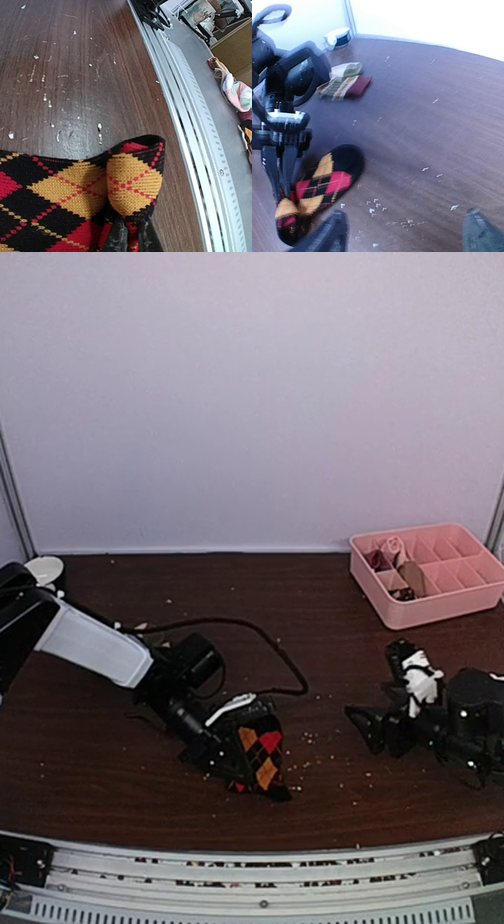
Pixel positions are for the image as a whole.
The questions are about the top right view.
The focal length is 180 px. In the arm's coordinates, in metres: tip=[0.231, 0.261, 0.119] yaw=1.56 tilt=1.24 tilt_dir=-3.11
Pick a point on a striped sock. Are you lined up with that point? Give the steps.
Striped sock: pixel (343, 87)
Where the gripper would land if lowered straight down: (417, 246)
Error right in the image ~ -0.156 m
Error up in the image ~ 0.327 m
Image right, in the arm's axes = (cos(yaw), sin(yaw)) = (cos(1.56), sin(1.56)) = (0.011, 1.000)
Image up, in the arm's axes = (-sin(yaw), cos(yaw)) = (-1.000, 0.011)
Move = error right * image right + error up * image up = -0.156 * (0.011, 1.000) + 0.327 * (-1.000, 0.011) = (-0.329, -0.152) m
New position = tip + move = (0.231, 0.261) + (-0.329, -0.152) = (-0.098, 0.109) m
Length of the move = sqrt((-0.329)**2 + (-0.152)**2) = 0.362 m
Lined up (within 0.02 m)? 0.362 >= 0.02, so no
